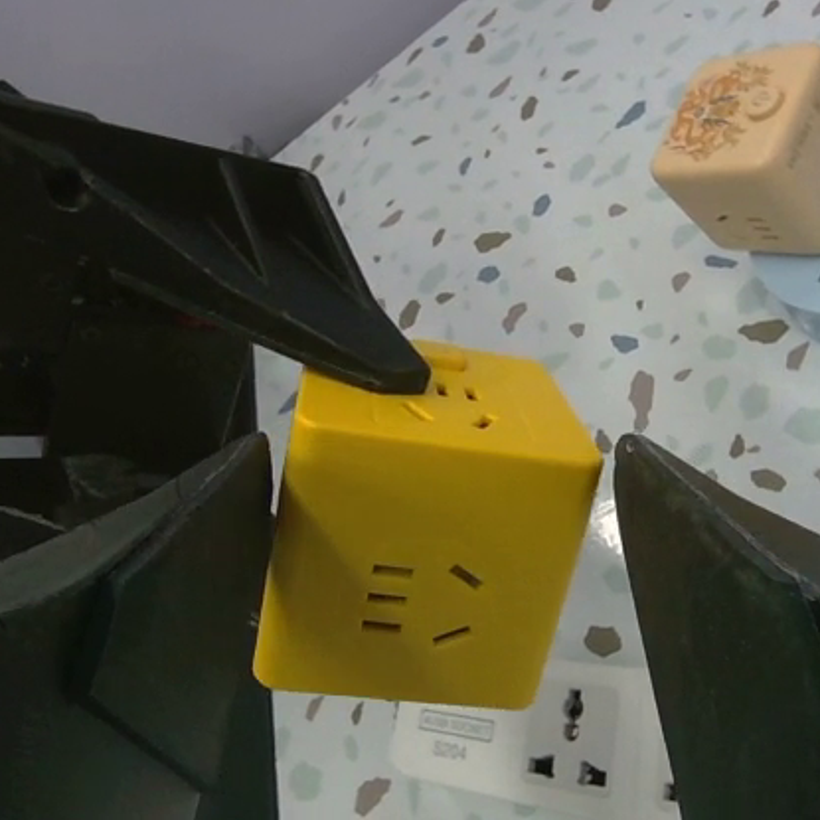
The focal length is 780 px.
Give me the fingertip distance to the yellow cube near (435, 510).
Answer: 0.5 in
